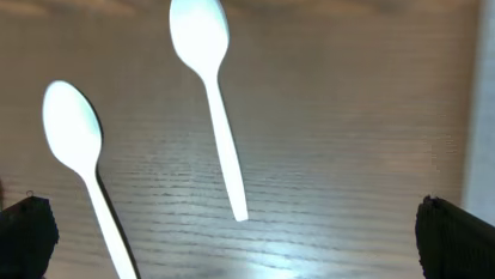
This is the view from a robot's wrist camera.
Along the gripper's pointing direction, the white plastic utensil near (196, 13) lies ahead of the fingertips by 183 mm.
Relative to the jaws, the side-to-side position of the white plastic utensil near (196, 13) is 22 mm left.
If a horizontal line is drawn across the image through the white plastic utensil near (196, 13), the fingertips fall below it.
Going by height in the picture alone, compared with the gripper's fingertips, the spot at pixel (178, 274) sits lower.
